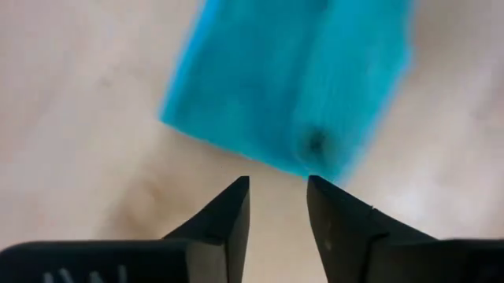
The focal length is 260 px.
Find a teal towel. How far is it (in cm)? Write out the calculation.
Location: (293, 63)
Edges: (195, 30), (389, 101)
Span in the image = sqrt((389 - 195)^2 + (101 - 30)^2) = 207 px
True span: about 10.9 cm
Distance = focal length * true span / span in the image = 260 * 10.9 / 207 = 13.7 cm
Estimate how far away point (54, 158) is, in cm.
11.2
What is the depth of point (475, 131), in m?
0.152
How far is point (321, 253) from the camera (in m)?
0.090
